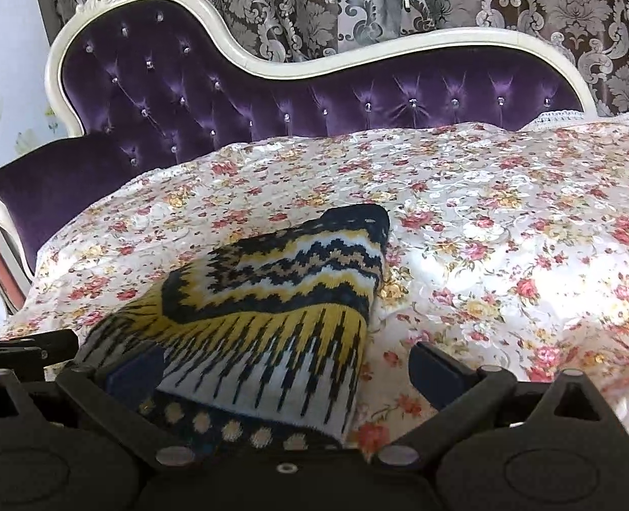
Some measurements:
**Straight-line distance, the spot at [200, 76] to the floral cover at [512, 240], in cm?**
75.9

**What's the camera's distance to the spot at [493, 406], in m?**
0.071

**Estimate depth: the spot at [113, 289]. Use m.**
0.391

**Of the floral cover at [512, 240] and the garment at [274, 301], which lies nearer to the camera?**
garment

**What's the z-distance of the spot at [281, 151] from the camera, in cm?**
68.7

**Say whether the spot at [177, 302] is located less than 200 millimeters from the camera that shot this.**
no

